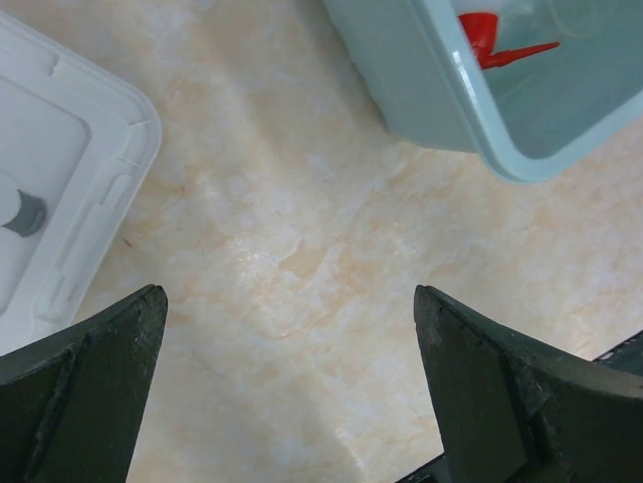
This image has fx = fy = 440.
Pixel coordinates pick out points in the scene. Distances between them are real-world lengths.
Give me the direct distance from the spot at x=174, y=22 to the spot at x=378, y=341.
They're about 11.7 inches apart.
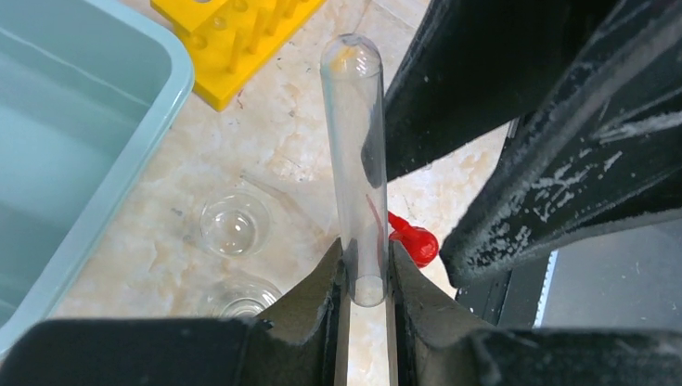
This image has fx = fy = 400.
Give me the direct distance from the spot at x=514, y=201 to the spot at x=582, y=229.
They're about 0.9 inches apart.
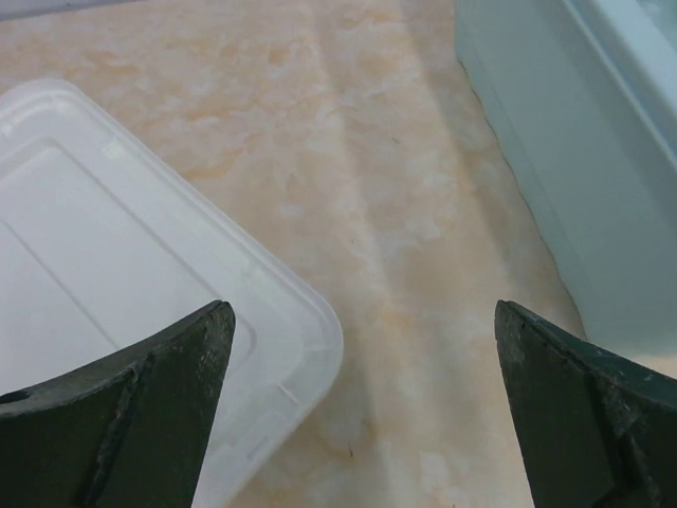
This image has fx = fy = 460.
Give me the direct distance from the spot at x=165, y=470 to the spot at x=131, y=94.
They're about 11.9 inches apart.
